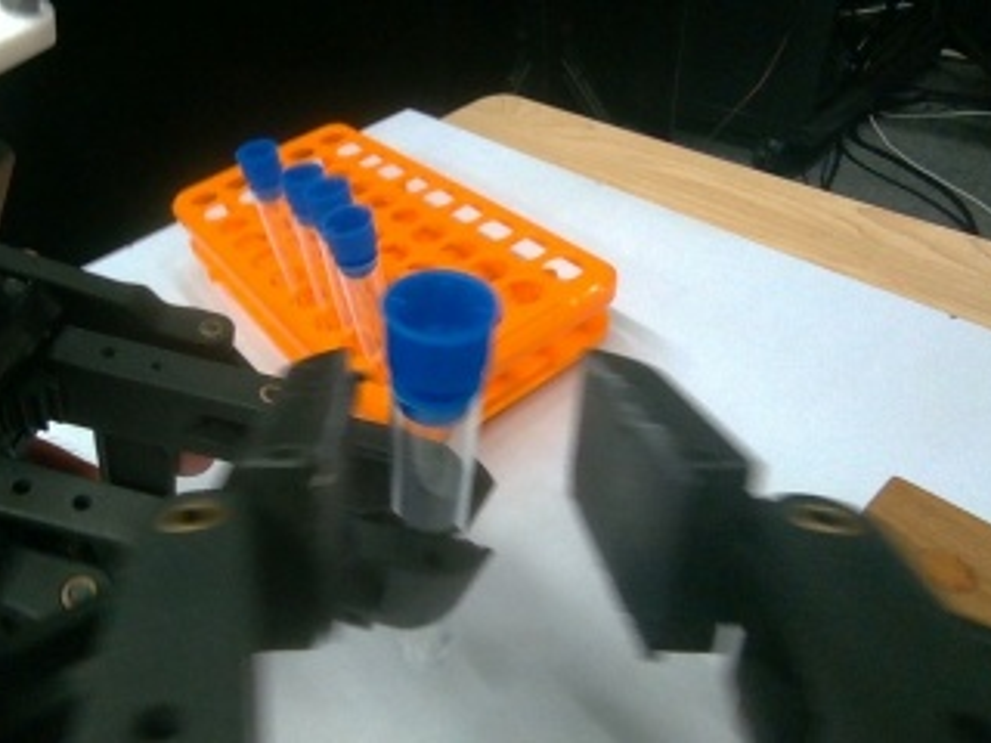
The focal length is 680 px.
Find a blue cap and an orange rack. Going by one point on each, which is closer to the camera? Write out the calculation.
Blue cap: at (438, 304), depth ≈ 9.4 cm
Orange rack: at (447, 227), depth ≈ 32.8 cm
Comparison: 9.4 < 32.8
Closer to the camera: blue cap
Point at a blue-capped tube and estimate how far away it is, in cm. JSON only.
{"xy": [255, 156], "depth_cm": 25.8}
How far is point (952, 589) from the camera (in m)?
0.132
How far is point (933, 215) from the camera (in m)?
1.327
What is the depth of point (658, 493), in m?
0.077
